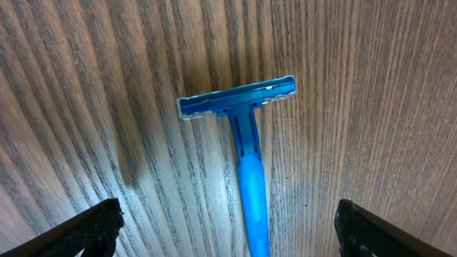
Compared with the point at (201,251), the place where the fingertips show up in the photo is higher.
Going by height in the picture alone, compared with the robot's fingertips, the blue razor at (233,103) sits higher.
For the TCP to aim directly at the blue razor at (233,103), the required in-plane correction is 0.3 centimeters right and 4.5 centimeters up.
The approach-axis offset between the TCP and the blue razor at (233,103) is 0.5 centimeters.
